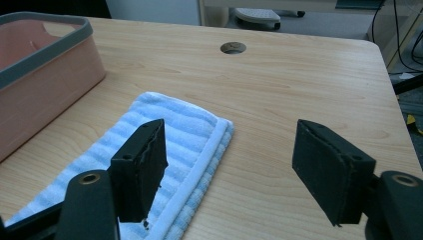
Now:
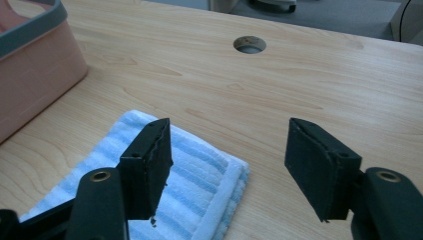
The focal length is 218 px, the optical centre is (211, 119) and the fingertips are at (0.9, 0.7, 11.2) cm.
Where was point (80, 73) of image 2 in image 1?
[101, 75]
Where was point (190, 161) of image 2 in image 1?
[190, 120]
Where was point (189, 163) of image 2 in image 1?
[189, 122]
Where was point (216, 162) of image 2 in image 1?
[209, 119]
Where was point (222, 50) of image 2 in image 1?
[212, 53]
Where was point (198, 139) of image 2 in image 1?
[195, 106]
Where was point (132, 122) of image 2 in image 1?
[146, 99]
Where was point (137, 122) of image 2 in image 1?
[150, 99]
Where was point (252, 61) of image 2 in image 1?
[235, 59]
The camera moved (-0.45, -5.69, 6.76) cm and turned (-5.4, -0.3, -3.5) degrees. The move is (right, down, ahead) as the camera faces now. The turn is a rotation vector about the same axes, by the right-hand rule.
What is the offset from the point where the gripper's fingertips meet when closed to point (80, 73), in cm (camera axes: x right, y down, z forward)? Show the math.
Match in image 1: (101, 75)
Lens distortion: small
With the camera's turn undone = (101, 75) rotated by (5.4, 0.3, 3.5) degrees = (103, 46)
Parallax in y = 46 - 73 = -27 px
Pixels from centre = 46 - 119 = -73 px
Depth = (focal length * move down - pixels from centre * move ahead) / parallax = (218 * (-5.69) - (-73) * 6.76) / (-27) = (-1240.42 - (-493.48)) / (-27) = -746.94 / (-27) = 27.7 cm
Right of the camera ≈ -16.8 cm
Down from the camera ≈ -5.9 cm
Offset = (right, down, depth) - fingertips = (-16.8, -5.9, 27.7) - (0.9, 0.7, 11.2) = (-17.7, -6.6, 16.5) cm
Between the fingers? no
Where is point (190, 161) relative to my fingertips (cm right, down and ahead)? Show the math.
Match in image 1: (190, 120)
Lens distortion: small
With the camera's turn undone = (190, 120) rotated by (5.4, 0.3, 3.5) degrees = (192, 98)
Parallax in y = 98 - 161 = -63 px
Pixels from centre = 98 - 119 = -21 px
Depth = (focal length * move down - pixels from centre * move ahead) / parallax = (218 * (-5.69) - (-21) * 6.76) / (-63) = (-1240.42 - (-141.96)) / (-63) = -1098.46 / (-63) = 17.4 cm
Right of the camera = (x - centre x) * depth / focal length = (190 - 211) * 17.4 / 218 = -1.7 cm
Down from the camera = (y - centre y) * depth / focal length = (161 - 119) * 17.4 / 218 = 3.4 cm
Offset = (right, down, depth) - fingertips = (-1.7, 3.4, 17.4) - (0.9, 0.7, 11.2) = (-2.6, 2.7, 6.2) cm
Between the fingers? no
